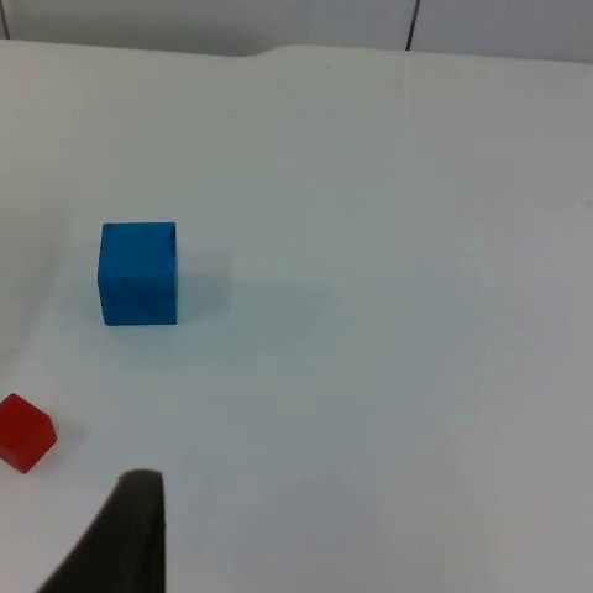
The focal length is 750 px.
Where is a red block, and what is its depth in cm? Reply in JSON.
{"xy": [17, 431], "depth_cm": 42.6}
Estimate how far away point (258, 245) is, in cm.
55.9
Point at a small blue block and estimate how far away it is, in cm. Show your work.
Position in the image: (138, 277)
Opposite edges: (137, 222), (137, 324)
Size in pixels = 324 - 222 = 102 px
Actual size: about 6.8 cm
Depth = focal length * actual size / size in pixels = 750 * 6.8 / 102 = 50.0 cm
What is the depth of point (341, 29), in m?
0.715
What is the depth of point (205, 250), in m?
0.556
